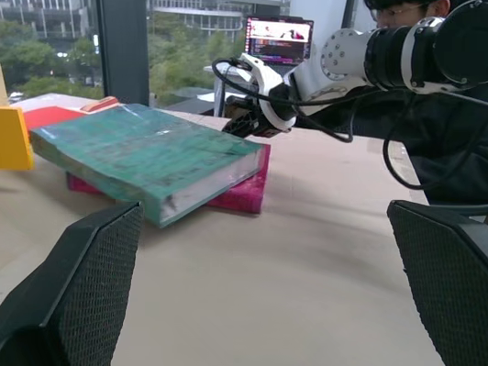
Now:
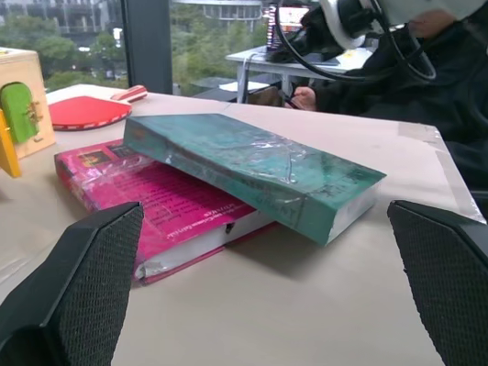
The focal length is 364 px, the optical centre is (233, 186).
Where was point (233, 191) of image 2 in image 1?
moved
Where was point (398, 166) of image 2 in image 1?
[366, 180]
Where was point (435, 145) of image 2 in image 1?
[401, 161]
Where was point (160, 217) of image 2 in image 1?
hidden
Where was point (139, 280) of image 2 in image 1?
hidden
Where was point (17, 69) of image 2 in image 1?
out of view
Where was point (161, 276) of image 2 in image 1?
hidden
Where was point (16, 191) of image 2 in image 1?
out of view
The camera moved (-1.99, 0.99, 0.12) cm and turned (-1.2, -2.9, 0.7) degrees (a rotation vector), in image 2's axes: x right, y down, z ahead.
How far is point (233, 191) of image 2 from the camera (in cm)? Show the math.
Match in image 1: it moved, so can't triangulate
Depth by eye ≈ 31.4 cm
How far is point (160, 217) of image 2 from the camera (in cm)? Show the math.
Match in image 1: hidden, so can't triangulate
Depth by eye ≈ 30.4 cm
